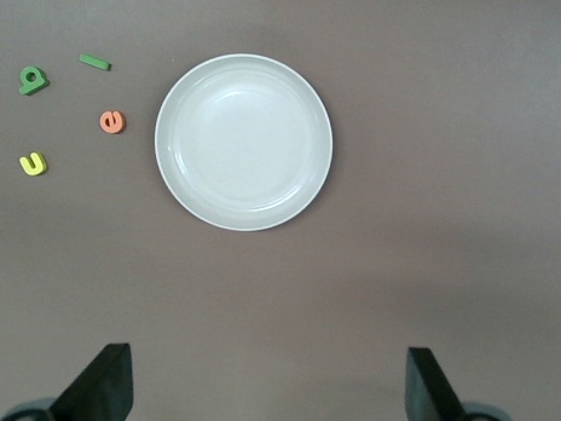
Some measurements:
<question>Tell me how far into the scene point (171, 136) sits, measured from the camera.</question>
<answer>54cm.</answer>
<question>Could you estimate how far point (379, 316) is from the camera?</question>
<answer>60cm.</answer>
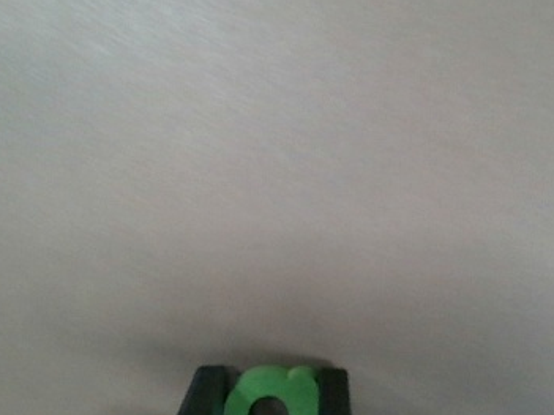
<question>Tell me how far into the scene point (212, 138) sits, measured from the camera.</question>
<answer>16cm.</answer>
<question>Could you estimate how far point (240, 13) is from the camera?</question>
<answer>16cm.</answer>
